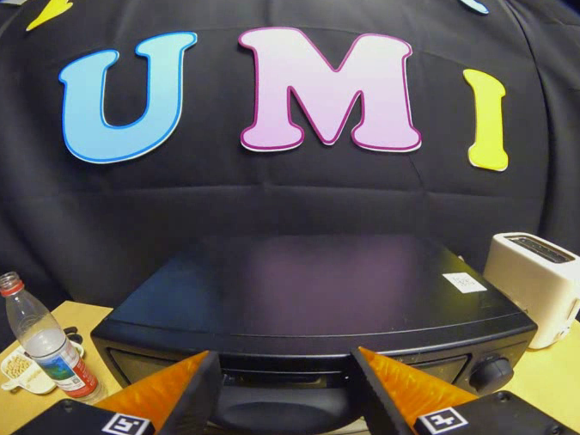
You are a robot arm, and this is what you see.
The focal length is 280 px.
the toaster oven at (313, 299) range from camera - 20.2 centimetres
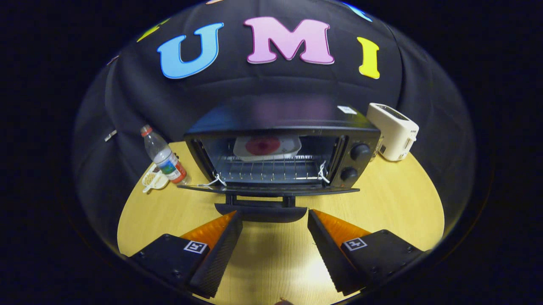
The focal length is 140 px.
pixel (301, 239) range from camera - 20.9 centimetres
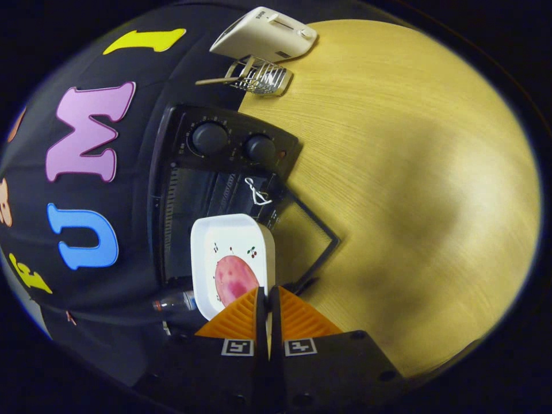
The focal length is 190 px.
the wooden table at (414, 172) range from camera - 14.4 centimetres
